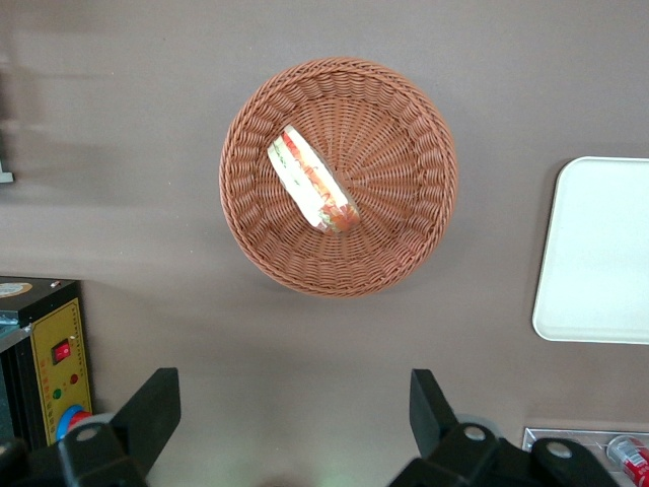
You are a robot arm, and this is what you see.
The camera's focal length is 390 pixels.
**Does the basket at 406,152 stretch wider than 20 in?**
no

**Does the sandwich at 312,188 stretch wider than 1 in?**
yes

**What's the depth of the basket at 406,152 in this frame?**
51.5 cm

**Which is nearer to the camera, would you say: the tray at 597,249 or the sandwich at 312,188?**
the sandwich

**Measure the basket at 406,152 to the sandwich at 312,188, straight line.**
15.7 cm

